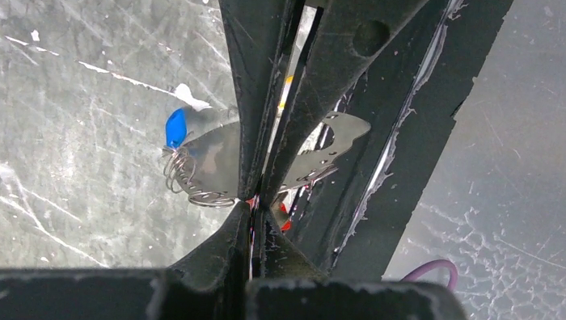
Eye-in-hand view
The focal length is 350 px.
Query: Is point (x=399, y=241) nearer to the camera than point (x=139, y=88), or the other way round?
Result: Point (x=139, y=88).
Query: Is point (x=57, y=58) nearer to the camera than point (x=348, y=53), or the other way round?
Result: Point (x=348, y=53).
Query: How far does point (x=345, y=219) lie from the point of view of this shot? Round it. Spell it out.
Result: Thirty-five centimetres.
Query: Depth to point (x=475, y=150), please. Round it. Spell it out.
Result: Thirty-five centimetres.
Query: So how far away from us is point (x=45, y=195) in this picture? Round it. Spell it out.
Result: Thirty-one centimetres.
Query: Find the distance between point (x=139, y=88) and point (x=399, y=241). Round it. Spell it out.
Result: Twenty-nine centimetres.
